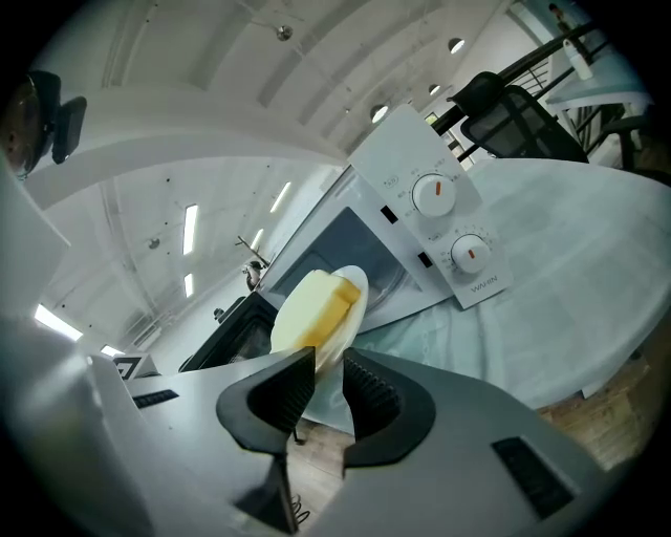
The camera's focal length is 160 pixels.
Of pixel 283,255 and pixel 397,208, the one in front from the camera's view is pixel 397,208.
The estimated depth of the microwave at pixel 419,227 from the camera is 15.2 cm.
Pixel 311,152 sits 236.5 cm from the camera.
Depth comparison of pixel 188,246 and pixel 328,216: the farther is pixel 188,246.
